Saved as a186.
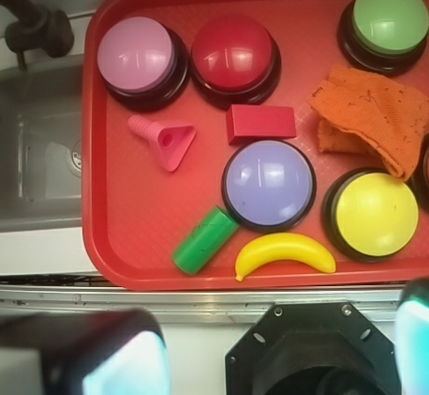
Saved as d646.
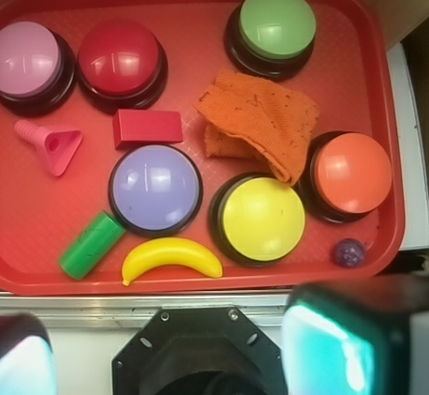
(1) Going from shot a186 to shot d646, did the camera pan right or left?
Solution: right
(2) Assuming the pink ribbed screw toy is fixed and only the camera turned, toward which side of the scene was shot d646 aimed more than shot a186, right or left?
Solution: right
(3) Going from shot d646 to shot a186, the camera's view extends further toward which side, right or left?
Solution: left
